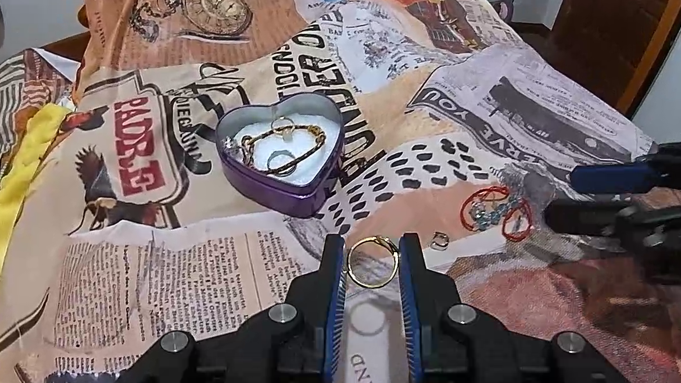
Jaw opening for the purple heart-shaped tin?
About 3.5 inches.
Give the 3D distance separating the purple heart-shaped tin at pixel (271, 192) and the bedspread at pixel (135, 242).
About 4.2 inches.
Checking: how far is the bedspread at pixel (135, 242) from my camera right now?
About 7.9 inches.
